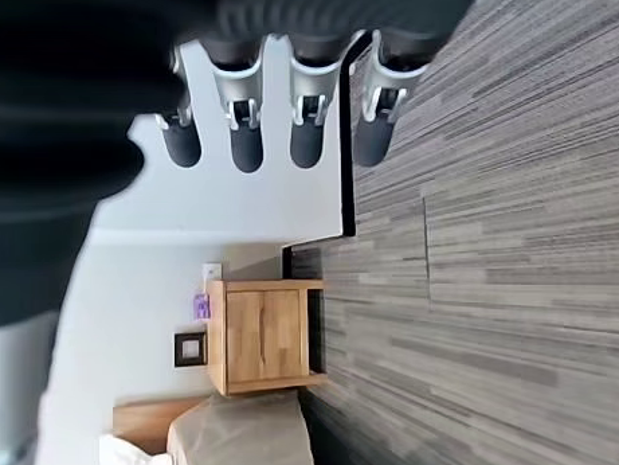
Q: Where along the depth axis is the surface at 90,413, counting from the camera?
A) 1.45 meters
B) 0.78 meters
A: A
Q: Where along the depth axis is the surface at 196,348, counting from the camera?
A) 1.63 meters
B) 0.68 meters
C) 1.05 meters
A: A
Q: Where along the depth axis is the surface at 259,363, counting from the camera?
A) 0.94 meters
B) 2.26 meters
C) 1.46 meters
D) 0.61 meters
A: C
